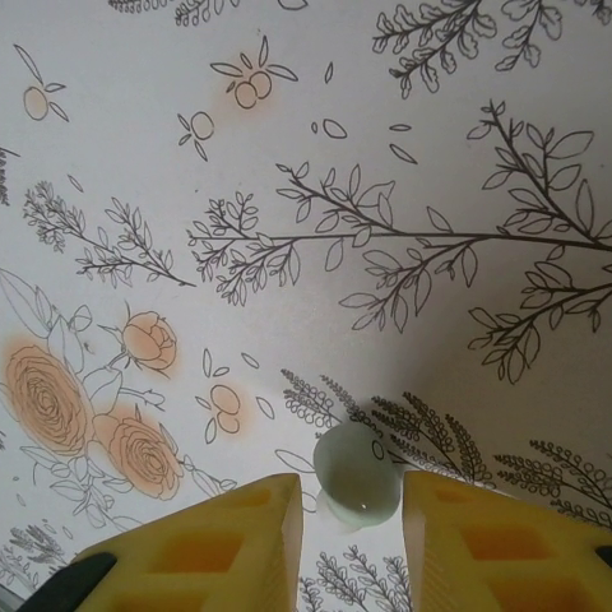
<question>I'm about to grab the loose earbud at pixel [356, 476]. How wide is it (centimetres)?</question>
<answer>1.5 centimetres</answer>
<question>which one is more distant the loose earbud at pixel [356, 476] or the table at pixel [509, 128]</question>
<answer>the loose earbud</answer>
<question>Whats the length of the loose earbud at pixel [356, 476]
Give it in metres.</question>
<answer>0.022 metres</answer>
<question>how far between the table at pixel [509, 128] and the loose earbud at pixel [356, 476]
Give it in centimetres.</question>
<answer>7.2 centimetres</answer>
